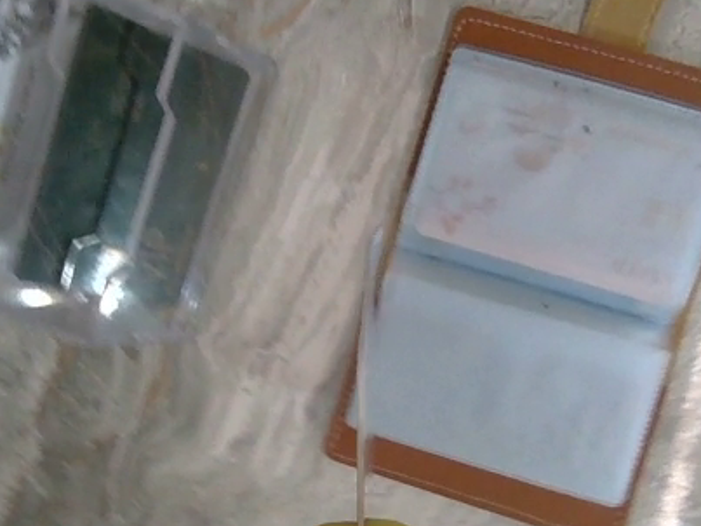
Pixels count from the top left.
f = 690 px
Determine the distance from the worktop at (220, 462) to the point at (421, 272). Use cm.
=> Around 10.6 cm.
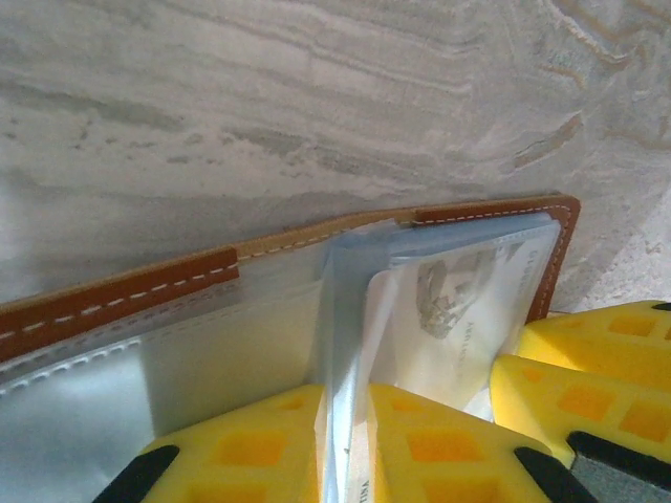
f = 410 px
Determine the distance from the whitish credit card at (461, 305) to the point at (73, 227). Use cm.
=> Around 8.0 cm.
